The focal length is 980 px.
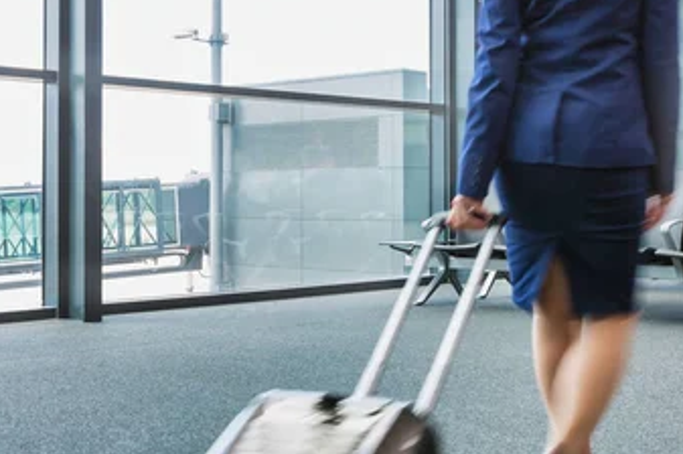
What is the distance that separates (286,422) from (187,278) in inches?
209

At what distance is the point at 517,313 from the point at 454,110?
249cm

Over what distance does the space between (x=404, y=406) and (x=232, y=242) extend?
5.64 meters

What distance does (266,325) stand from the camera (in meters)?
5.21

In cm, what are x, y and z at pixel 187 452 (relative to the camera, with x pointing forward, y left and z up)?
(255, 39, -58)

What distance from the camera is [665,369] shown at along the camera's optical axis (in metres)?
3.75

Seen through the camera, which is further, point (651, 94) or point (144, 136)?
point (144, 136)

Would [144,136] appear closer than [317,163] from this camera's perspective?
Yes

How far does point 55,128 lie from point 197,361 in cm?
216

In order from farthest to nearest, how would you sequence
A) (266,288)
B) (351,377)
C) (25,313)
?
(266,288) > (25,313) > (351,377)

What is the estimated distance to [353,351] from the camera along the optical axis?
4.24 meters

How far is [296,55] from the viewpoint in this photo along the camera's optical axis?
689 cm

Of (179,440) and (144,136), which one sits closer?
(179,440)

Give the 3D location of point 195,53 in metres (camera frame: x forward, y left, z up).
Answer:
(6.29, 0.94, 1.12)

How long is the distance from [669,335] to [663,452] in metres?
2.31

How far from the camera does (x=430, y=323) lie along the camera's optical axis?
5184mm

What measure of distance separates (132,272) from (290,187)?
58.0 inches

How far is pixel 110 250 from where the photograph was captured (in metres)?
6.02

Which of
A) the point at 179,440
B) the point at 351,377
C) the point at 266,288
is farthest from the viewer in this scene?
the point at 266,288

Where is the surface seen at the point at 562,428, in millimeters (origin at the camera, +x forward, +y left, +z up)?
(1663, -375, -341)

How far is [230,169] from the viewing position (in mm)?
6720

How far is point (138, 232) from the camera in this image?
20.4 ft

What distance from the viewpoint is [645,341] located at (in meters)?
4.49
